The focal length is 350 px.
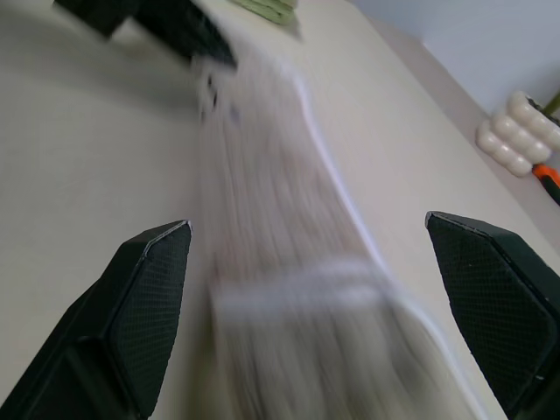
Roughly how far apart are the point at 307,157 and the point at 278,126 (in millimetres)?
32

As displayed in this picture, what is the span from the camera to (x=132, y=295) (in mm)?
65

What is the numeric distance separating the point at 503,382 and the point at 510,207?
0.389m

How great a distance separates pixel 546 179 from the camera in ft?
1.645

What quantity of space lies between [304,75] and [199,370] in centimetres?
30.3

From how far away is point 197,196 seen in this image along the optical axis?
175 mm

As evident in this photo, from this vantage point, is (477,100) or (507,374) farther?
(477,100)

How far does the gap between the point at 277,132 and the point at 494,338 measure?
0.636 feet

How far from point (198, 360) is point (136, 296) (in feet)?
0.213

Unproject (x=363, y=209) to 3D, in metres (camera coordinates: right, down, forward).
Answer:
(0.058, 0.000, 0.231)

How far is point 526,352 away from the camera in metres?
0.063

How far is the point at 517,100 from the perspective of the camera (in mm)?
451

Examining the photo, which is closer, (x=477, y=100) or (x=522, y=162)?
(x=522, y=162)

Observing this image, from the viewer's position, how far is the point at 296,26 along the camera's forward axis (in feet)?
1.462

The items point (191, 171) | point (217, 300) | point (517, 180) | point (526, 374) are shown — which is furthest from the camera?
point (517, 180)

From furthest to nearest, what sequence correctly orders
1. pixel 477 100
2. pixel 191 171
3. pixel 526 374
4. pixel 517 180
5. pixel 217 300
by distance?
pixel 477 100 → pixel 517 180 → pixel 191 171 → pixel 217 300 → pixel 526 374

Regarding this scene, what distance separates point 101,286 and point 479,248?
79mm

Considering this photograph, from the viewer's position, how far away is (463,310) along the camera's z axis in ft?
0.279

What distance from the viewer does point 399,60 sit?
599 millimetres

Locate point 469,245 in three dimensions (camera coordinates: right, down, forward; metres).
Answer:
(0.046, 0.008, 0.081)

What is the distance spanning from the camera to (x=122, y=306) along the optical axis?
6.2 centimetres

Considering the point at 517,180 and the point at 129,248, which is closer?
the point at 129,248

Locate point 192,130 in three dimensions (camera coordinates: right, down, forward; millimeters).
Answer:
(-49, -47, 203)
